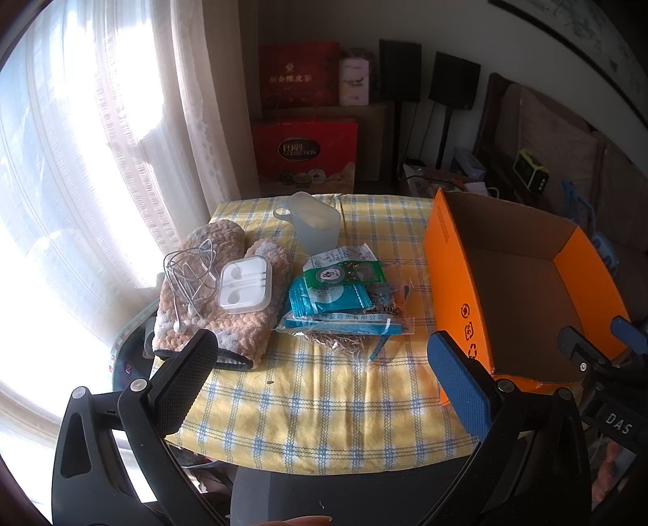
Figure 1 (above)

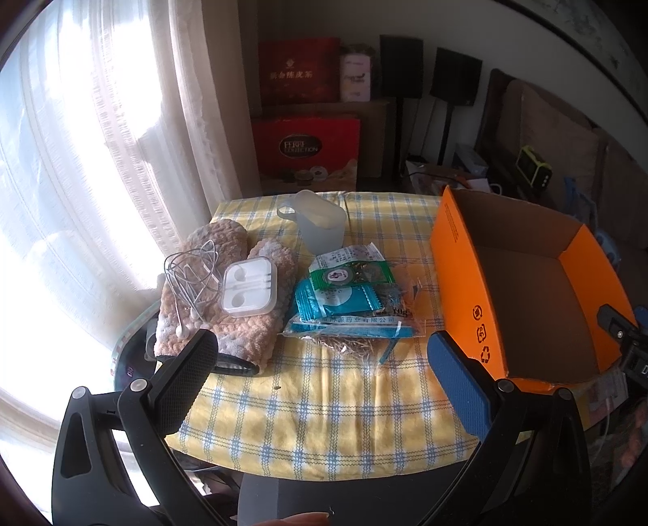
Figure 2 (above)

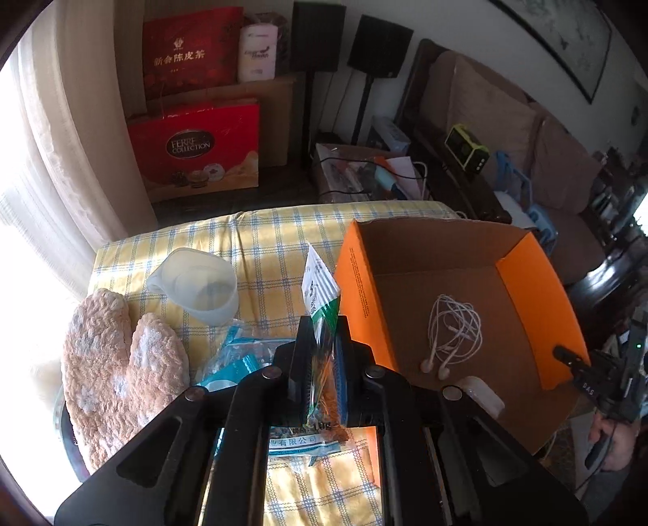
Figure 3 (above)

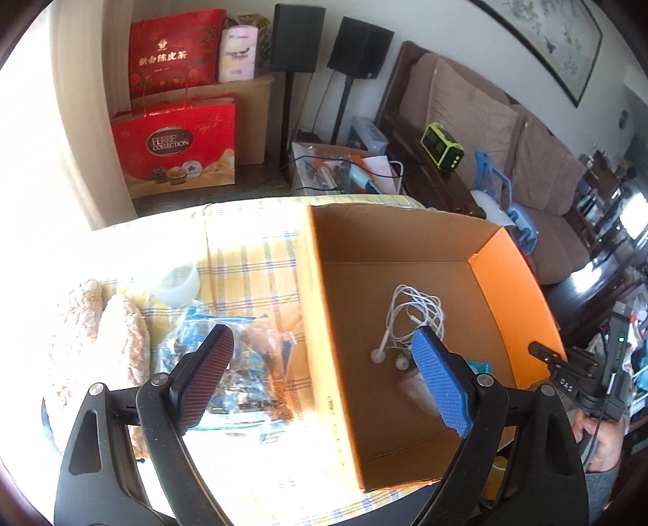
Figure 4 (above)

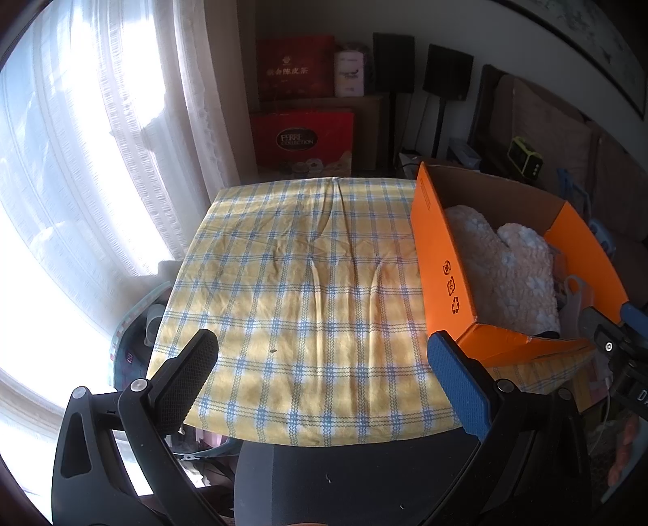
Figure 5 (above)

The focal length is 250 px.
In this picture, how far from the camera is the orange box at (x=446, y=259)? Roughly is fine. Around 20 cm.
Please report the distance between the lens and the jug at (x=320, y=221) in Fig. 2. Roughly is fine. I'd estimate 29 cm.
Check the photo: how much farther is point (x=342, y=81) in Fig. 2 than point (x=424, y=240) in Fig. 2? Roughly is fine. Close to 25 cm.
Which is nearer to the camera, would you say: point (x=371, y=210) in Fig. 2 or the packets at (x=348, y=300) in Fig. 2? The packets at (x=348, y=300) in Fig. 2, it seems.
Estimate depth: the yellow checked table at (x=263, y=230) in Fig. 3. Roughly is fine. Around 31 cm.
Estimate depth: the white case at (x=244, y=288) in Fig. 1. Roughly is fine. Somewhere near 25 cm.
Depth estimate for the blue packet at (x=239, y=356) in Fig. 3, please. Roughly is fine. Estimated at 20 cm.
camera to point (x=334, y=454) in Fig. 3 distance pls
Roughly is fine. 18 cm, roughly.
